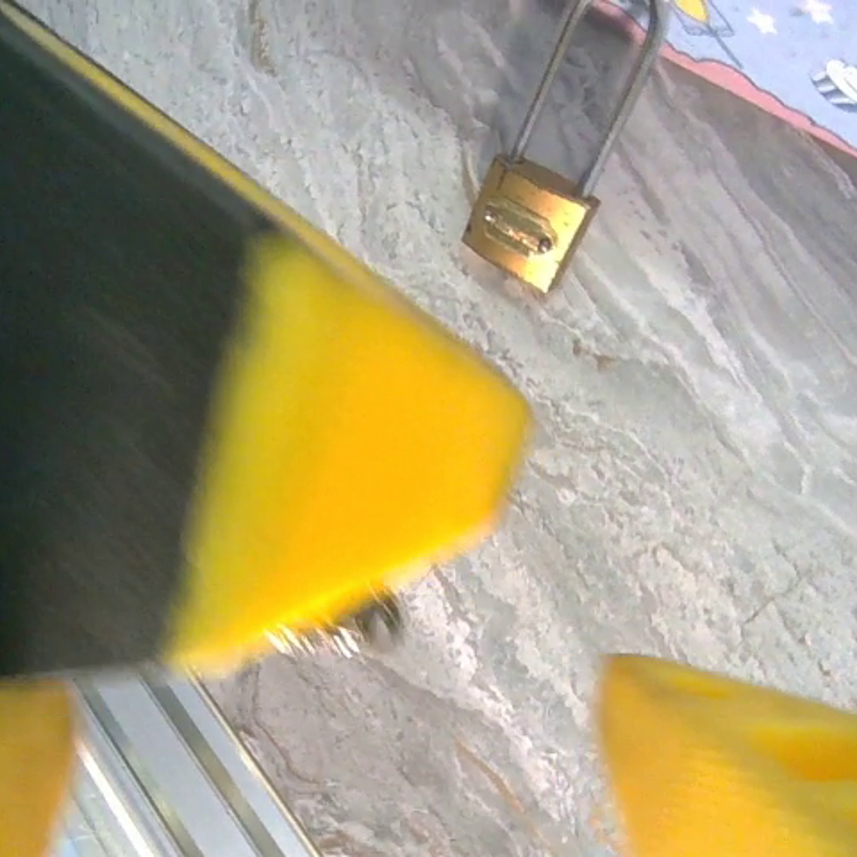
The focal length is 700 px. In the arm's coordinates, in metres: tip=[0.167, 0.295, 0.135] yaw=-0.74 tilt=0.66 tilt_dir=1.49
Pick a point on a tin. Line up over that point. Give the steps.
Tin: at (800, 61)
Going straight down, the gripper lands at: (512, 574)
Error right in the image ≈ 0.072 m
Error up in the image ≈ 0.116 m
Image right, in the arm's axes = (cos(yaw), sin(yaw)) = (cos(-0.74), sin(-0.74)) = (0.738, -0.674)
Image up, in the arm's axes = (-sin(yaw), cos(yaw)) = (0.674, 0.738)
Move = error right × image right + error up × image up = 0.072 × (0.738, -0.674) + 0.116 × (0.674, 0.738) = (0.131, 0.037) m
New position = tip + move = (0.167, 0.295) + (0.131, 0.037) = (0.298, 0.332) m
Distance to move = √(0.131² + 0.037²) = 0.136 m
Lined up before the move (within 0.02 m)? 0.136 ≥ 0.02, so no
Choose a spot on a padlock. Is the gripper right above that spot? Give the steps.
Padlock: at (532, 222)
Going straight down, the gripper lands at: (512, 574)
Error right in the image ≈ 0.013 m
Error up in the image ≈ 0.094 m
Image right, in the arm's axes = (cos(yaw), sin(yaw)) = (cos(-0.74), sin(-0.74)) = (0.738, -0.674)
Image up, in the arm's axes = (-sin(yaw), cos(yaw)) = (0.674, 0.738)
Move = error right × image right + error up × image up = 0.013 × (0.738, -0.674) + 0.094 × (0.674, 0.738) = (0.073, 0.061) m
New position = tip + move = (0.167, 0.295) + (0.073, 0.061) = (0.240, 0.356) m
Distance to move = √(0.073² + 0.061²) = 0.095 m
Lined up (within 0.02 m)? 0.095 ≥ 0.02, so no
